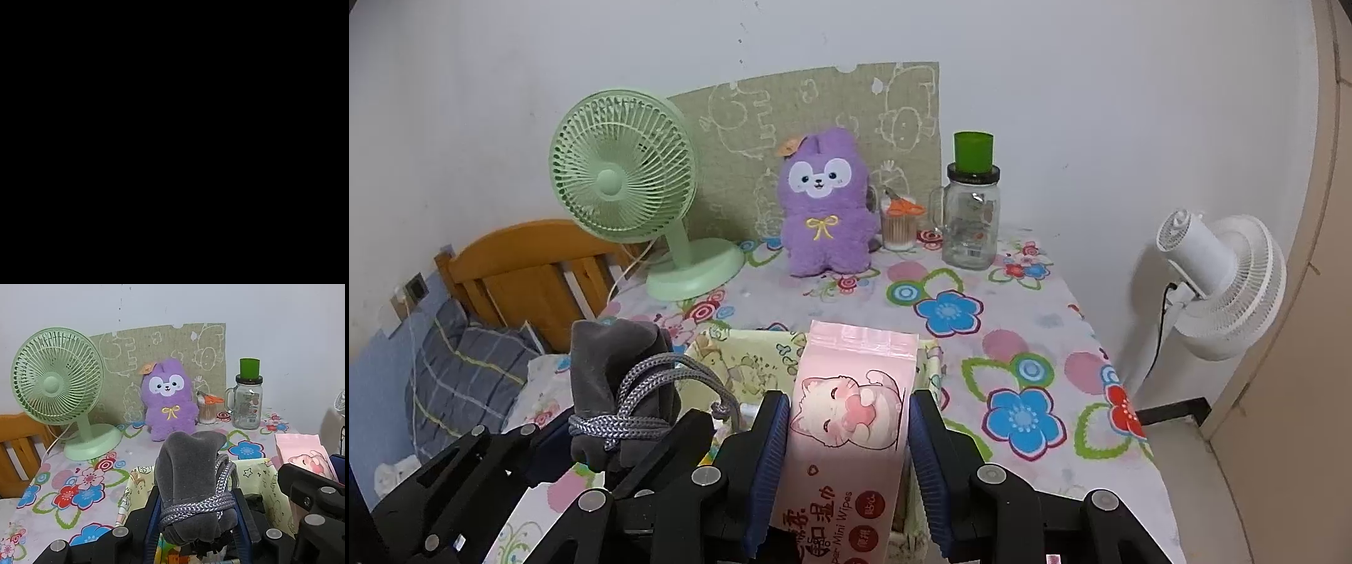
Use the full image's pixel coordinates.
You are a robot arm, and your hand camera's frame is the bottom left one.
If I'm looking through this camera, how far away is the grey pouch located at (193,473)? 8.8 cm
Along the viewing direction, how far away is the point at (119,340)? 57.2 cm
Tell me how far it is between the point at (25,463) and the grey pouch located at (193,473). 84.1 cm
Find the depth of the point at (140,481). 28.9 cm
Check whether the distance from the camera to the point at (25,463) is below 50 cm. No
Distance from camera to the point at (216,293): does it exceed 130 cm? No
